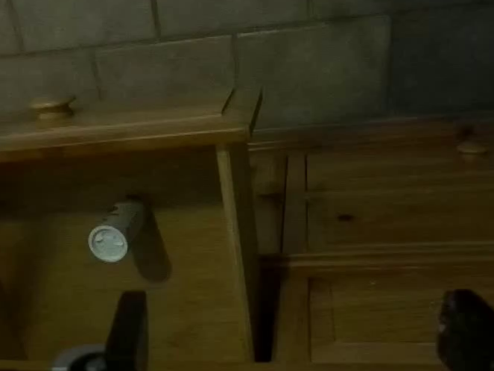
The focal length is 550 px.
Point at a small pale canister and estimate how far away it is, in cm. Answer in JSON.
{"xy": [115, 232], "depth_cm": 53.4}
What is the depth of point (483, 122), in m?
1.046
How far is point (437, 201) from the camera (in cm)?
76.5
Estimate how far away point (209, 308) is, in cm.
65.1
